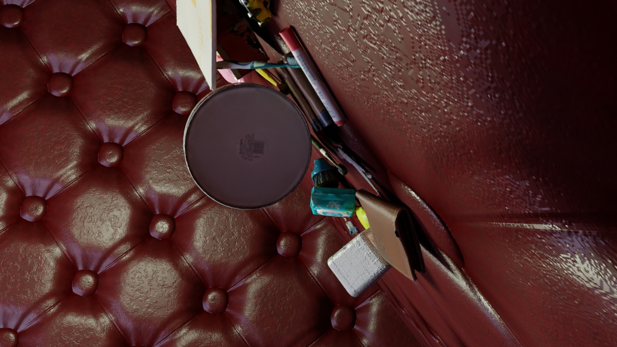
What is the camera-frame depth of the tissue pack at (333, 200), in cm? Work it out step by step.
Edge pixels: (310, 200), (356, 202)
Actual size parallel to the image plane ≈ 9.9 cm
Size in the image = √((356 − 310)² + (202 − 200)²) = 46 px
Focal length ≈ 510 px
Depth = focal length × actual size / size in the image = 510 × 9.9 / 46 = 109.8 cm
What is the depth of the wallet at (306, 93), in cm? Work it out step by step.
Edge pixels: (284, 55), (329, 126)
Actual size parallel to the image plane ≈ 12.0 cm
Size in the image = √((329 − 284)² + (126 − 55)²) = 84 px
Depth = focal length × actual size / size in the image = 510 × 12.0 / 84 = 72.9 cm
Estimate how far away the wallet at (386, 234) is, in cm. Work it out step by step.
Edge pixels: (379, 197), (412, 280)
Actual size parallel to the image plane ≈ 13.3 cm
Size in the image = √((412 − 379)² + (280 − 197)²) = 89 px
Depth = focal length × actual size / size in the image = 510 × 13.3 / 89 = 76.2 cm
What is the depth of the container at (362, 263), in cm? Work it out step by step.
Edge pixels: (328, 267), (371, 231)
Actual size parallel to the image plane ≈ 10.6 cm
Size in the image = √((371 − 328)² + (267 − 231)²) = 56 px
Depth = focal length × actual size / size in the image = 510 × 10.6 / 56 = 96.5 cm
